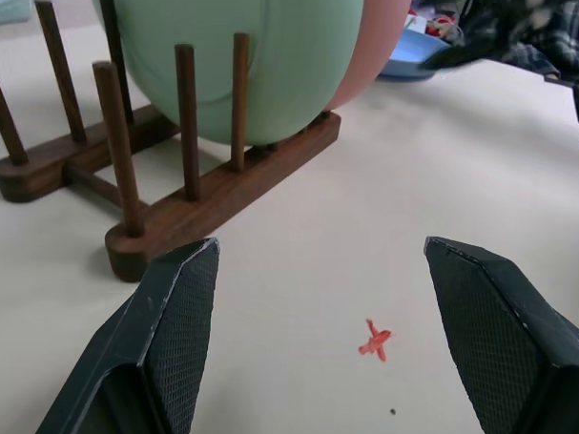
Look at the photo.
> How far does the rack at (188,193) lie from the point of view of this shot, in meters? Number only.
0.204
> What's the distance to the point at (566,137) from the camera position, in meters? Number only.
0.384
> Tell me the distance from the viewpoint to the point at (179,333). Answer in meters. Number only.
0.072
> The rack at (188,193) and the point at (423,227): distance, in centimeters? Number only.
14.5
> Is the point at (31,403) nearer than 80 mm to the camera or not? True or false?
false
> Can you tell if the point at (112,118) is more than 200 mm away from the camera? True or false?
false
